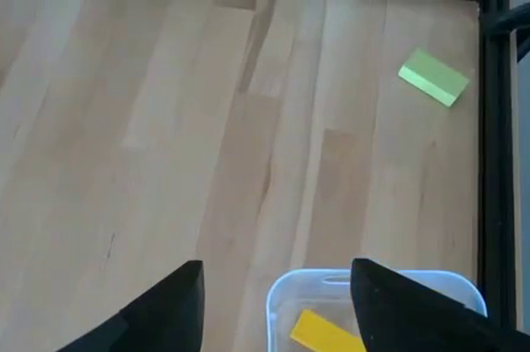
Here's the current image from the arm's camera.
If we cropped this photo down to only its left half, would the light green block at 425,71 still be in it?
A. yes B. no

B. no

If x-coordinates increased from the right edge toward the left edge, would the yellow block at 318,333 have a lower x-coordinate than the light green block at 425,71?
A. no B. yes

A. no

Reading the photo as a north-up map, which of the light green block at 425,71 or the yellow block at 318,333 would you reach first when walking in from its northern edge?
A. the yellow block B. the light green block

B. the light green block

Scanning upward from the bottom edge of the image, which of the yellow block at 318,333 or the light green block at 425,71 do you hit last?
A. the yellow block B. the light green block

B. the light green block

